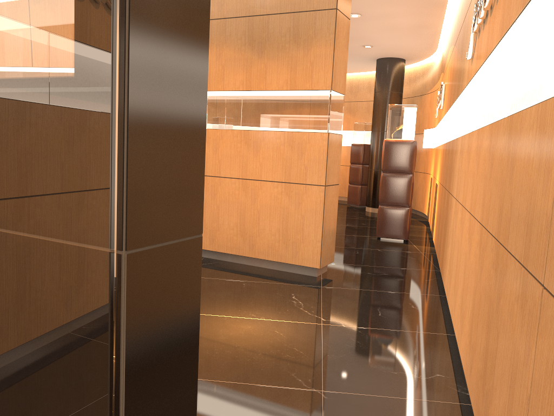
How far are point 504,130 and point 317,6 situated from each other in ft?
10.00

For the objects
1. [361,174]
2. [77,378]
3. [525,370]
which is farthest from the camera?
[361,174]

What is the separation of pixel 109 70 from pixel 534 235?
4.31 ft

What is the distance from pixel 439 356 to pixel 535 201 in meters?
1.92

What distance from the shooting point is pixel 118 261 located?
1437 millimetres

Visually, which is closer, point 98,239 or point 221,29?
point 98,239

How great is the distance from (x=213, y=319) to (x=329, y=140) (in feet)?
6.86

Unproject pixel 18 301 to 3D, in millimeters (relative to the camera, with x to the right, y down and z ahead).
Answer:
(-584, 212, 1082)

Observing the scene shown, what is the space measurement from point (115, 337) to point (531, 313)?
1233mm

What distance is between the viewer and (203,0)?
1.64 m

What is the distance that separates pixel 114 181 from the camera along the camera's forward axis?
1399 millimetres

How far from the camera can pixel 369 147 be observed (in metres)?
11.3

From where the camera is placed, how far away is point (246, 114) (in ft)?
16.5

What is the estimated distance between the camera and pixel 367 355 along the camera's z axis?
3.04m

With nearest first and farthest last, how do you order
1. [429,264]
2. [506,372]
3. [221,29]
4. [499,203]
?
[506,372] → [499,203] → [221,29] → [429,264]

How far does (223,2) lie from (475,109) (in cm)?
305

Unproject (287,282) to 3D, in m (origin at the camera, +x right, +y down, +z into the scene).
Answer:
(0.10, 0.72, 4.62)

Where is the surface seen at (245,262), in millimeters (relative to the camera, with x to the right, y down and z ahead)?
(-340, 600, 5240)

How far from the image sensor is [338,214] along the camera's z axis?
9.88 meters

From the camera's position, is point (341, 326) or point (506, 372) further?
point (341, 326)

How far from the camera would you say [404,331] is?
3.48 metres

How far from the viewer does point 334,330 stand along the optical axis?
135 inches
